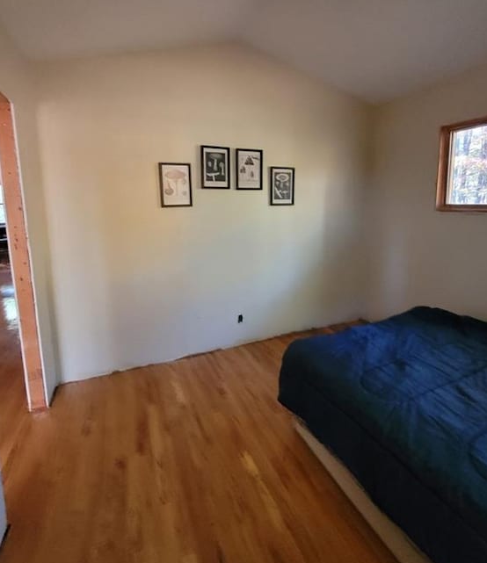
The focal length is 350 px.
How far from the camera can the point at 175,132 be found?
288 cm

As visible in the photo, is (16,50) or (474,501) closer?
(474,501)

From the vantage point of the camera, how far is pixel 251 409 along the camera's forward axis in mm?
2443

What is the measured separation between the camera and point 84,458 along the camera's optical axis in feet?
6.46

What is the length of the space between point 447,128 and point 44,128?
10.6 ft

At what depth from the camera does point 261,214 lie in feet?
11.2

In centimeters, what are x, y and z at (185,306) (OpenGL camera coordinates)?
(-53, -24, -319)

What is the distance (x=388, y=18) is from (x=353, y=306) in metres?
2.75

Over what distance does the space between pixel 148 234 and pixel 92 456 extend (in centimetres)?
170

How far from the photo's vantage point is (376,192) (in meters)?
3.88

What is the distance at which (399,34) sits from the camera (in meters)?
2.50

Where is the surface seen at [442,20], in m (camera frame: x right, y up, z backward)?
(1.27, 1.66, -2.28)

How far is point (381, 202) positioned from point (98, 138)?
285 cm

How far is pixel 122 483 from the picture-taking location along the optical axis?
5.87 ft

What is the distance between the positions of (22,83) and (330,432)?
9.02ft

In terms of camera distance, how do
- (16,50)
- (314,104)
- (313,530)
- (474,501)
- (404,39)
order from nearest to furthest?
(474,501), (313,530), (16,50), (404,39), (314,104)

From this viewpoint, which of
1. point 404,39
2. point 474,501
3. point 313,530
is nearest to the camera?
point 474,501

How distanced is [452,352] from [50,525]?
2337mm

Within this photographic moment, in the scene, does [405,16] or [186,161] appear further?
[186,161]

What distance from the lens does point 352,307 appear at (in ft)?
13.7

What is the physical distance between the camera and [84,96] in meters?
2.55

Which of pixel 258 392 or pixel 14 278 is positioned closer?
pixel 14 278

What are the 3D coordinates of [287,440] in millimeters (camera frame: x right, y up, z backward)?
(266, -978, -2112)
